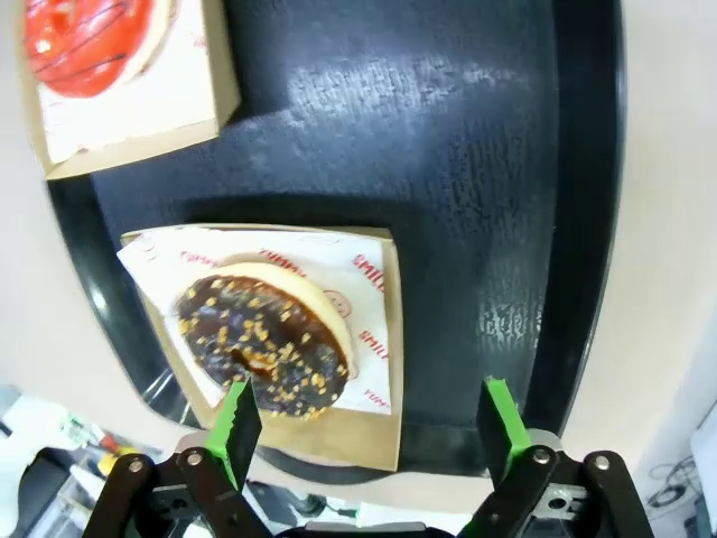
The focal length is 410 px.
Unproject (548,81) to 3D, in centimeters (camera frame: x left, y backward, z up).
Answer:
(-7.2, -13.1, 7.5)

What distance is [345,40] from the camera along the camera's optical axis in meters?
0.140

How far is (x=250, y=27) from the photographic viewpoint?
0.144 m

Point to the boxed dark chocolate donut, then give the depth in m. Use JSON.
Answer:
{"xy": [263, 342], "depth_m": 0.176}

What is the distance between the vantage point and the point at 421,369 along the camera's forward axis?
8.54 inches

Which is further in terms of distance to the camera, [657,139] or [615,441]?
[615,441]

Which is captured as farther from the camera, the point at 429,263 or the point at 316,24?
the point at 429,263

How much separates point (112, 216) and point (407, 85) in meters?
0.188

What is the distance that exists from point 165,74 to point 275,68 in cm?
5.2

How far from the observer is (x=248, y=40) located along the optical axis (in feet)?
0.483

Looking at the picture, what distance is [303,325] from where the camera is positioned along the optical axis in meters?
0.172

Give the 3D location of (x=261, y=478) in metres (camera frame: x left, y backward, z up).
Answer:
(0.093, -0.346, -0.190)

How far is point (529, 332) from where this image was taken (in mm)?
190

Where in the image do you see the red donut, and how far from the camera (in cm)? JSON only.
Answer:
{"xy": [95, 46], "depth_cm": 12.5}

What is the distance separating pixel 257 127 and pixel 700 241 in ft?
0.707

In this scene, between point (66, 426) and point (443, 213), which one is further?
point (66, 426)

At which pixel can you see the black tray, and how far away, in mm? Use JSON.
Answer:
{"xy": [471, 168], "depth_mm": 156}

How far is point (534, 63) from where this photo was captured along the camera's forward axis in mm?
128

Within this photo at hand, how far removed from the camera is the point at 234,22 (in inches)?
5.65

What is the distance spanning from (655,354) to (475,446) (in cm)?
12.1
